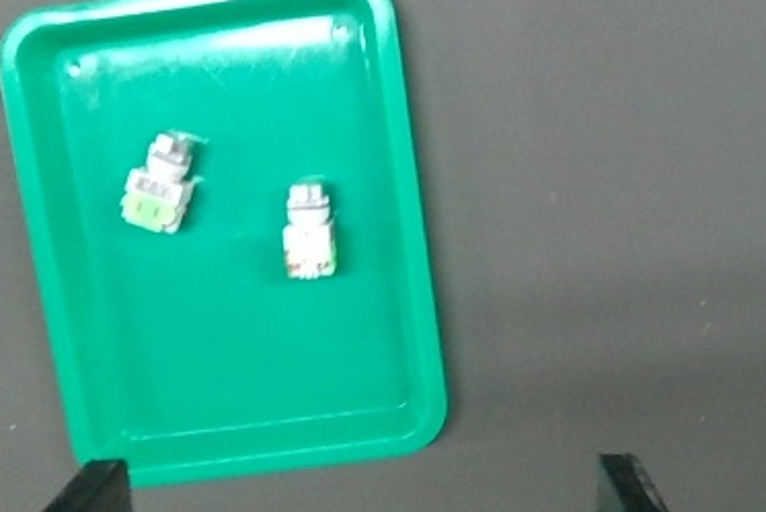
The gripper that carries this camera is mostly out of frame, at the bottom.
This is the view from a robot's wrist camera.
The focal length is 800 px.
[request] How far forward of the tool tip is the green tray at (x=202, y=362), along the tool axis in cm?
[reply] approx. 40.9 cm
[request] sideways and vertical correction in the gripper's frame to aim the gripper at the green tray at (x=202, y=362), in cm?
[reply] left: 14.7 cm and down: 8.6 cm
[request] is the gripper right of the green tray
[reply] yes
